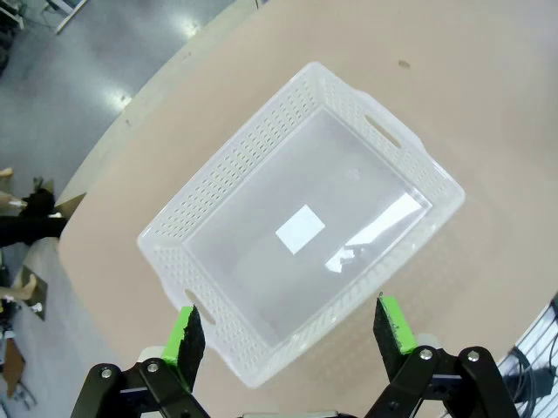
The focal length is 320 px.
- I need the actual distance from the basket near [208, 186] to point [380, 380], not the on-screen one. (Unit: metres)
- 0.304 metres
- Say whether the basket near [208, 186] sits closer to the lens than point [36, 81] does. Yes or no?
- yes
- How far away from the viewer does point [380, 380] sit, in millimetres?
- 323 millimetres
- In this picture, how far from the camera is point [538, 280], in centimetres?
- 28.6 centimetres
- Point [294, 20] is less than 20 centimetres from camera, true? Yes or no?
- no
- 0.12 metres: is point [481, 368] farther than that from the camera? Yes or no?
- no
